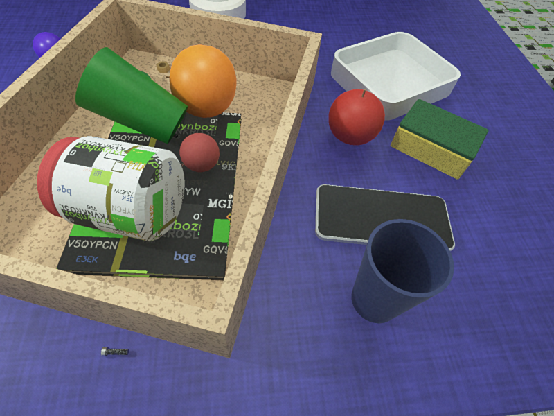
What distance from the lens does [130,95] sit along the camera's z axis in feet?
1.205

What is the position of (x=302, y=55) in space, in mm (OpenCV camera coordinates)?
(34, -208, 488)

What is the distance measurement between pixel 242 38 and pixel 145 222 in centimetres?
31.6

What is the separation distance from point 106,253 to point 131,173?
10.1 centimetres

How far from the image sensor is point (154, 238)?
32.4 centimetres

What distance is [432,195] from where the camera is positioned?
1.356ft

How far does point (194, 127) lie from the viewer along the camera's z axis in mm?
446

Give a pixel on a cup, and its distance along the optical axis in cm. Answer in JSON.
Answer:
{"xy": [128, 97], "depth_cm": 36.7}

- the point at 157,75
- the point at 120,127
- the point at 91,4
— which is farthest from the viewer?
the point at 91,4

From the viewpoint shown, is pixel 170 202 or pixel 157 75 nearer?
pixel 170 202

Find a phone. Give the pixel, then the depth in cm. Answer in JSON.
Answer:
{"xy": [373, 209], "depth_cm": 39.7}

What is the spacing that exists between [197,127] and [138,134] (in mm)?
71

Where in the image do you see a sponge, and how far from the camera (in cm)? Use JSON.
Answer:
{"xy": [439, 138], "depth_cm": 42.1}

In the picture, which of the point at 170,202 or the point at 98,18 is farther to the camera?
the point at 98,18

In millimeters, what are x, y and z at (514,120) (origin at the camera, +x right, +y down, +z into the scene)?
(340, -125, 511)

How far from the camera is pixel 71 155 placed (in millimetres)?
300

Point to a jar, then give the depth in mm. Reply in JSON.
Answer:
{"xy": [112, 186], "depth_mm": 288}

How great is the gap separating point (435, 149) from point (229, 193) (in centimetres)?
25.1

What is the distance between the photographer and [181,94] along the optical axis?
404mm

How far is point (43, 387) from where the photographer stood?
0.288 meters

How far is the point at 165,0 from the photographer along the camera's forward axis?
2.105 ft
